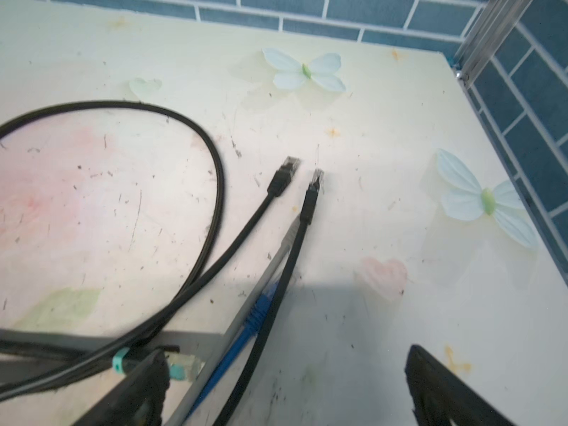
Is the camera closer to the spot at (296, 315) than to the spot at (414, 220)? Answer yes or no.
Yes.
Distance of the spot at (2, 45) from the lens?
28.0 centimeters.
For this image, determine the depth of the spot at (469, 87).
40.4 centimeters.
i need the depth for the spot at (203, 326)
15.2 centimeters.
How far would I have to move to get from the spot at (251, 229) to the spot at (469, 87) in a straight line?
44.5 centimeters.
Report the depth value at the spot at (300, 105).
27.8 centimeters.
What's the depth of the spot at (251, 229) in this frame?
19.0 centimeters.
